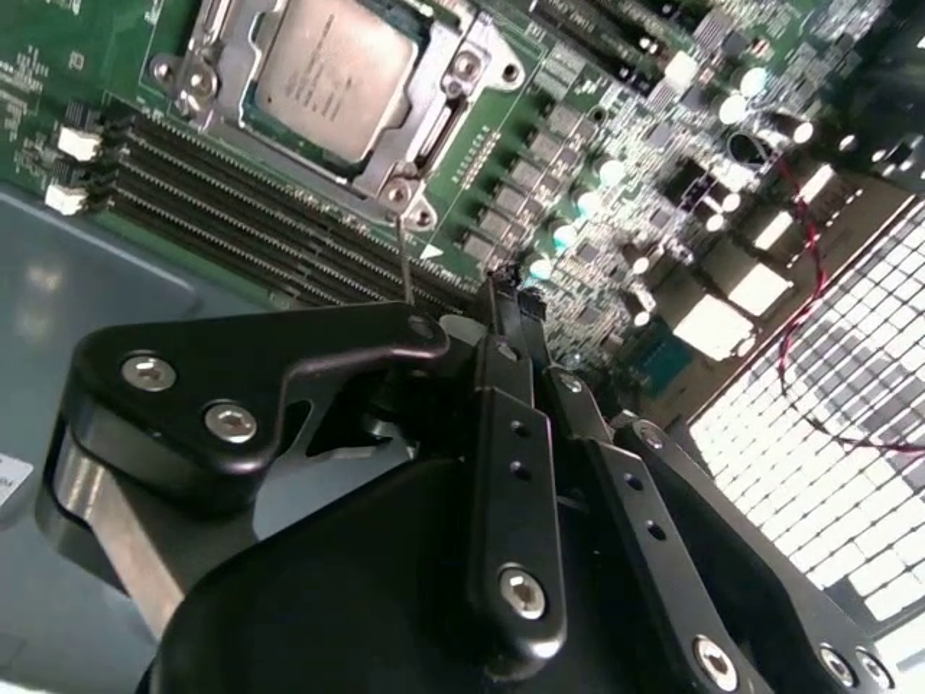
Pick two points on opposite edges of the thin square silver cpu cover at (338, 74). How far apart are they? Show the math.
Actual size ≈ 4.3 cm
Opposite edges: (274, 41), (406, 110)
Size in pixels = √((406 − 274)² + (110 − 41)²) = 149 px
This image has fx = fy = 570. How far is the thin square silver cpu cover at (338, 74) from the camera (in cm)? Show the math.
Distance = focal length × actual size / size in pixels = 570 × 4.3 / 149 = 16.4 cm
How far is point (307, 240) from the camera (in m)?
0.208
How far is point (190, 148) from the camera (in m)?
0.191
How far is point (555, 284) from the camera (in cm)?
21.9
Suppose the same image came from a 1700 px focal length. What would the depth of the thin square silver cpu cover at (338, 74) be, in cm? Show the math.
Distance = focal length × actual size / size in pixels = 1700 × 4.3 / 149 = 49.1 cm
